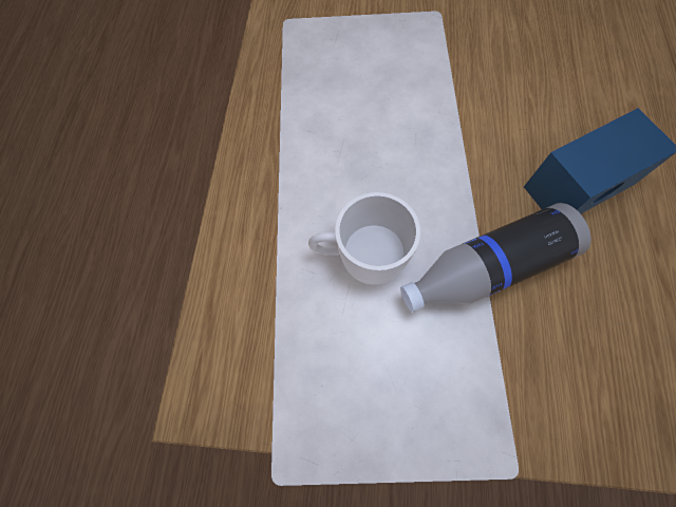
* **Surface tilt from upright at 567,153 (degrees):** 90 degrees
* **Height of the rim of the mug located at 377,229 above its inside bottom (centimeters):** 6.7 cm
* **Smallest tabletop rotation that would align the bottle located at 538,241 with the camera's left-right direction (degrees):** 23 degrees
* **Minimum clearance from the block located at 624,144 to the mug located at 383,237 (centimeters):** 17.2 cm
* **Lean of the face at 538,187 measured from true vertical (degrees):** 0 degrees
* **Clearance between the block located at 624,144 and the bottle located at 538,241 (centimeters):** 1.1 cm
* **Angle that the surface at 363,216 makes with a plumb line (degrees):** 5 degrees
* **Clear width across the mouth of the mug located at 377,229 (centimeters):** 8.1 cm
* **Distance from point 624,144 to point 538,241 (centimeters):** 15.7 cm
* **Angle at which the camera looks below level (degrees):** 69 degrees
